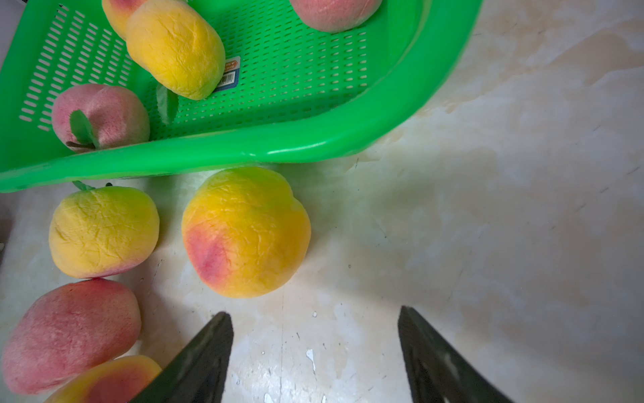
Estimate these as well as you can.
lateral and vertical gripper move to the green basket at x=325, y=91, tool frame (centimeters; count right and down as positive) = 0.7, -7.5
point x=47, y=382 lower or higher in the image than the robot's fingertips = lower
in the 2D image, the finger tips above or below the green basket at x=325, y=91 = below
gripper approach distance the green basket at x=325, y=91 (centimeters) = 14.9
